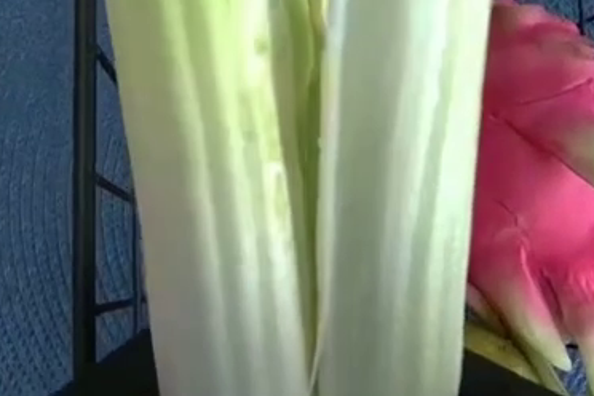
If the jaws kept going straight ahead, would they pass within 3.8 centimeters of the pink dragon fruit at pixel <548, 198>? no
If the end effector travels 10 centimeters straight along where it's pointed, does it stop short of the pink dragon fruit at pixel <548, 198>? no
